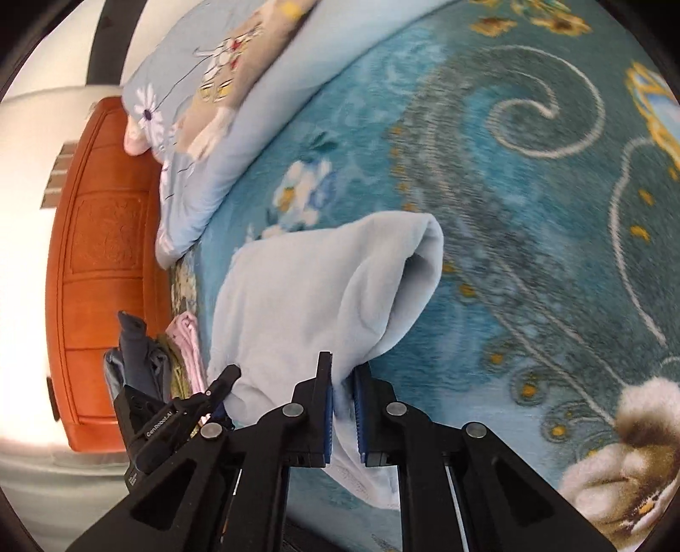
is the camera less than 20in away from pixel x=322, y=150
Write 1 for yes and 0 for no. 1
is the camera less than 9.1in away from pixel x=185, y=126
Write 1 for yes and 0 for no. 0
is the camera less than 4in away from pixel x=285, y=171
Write 1 for yes and 0 for no. 0
is the camera less than 2in away from pixel x=486, y=224
Write 1 for yes and 0 for no. 0
